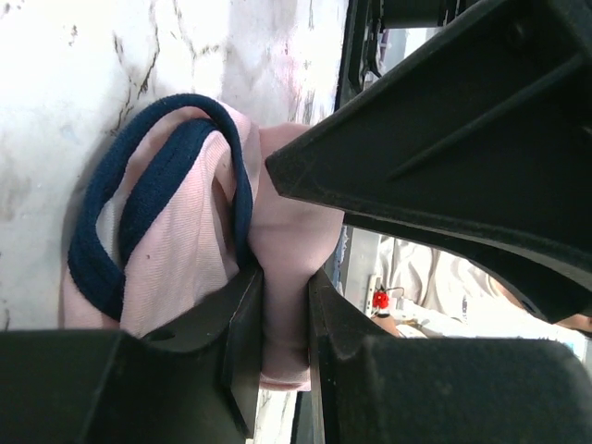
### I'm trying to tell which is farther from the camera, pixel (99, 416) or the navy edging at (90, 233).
the navy edging at (90, 233)

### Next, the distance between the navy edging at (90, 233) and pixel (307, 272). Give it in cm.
7.0 centimetres

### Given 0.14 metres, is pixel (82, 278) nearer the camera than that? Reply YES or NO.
YES

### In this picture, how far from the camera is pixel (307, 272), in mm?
122 millimetres

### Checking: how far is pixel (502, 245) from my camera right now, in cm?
8.7 centimetres

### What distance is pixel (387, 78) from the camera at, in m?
0.095 metres

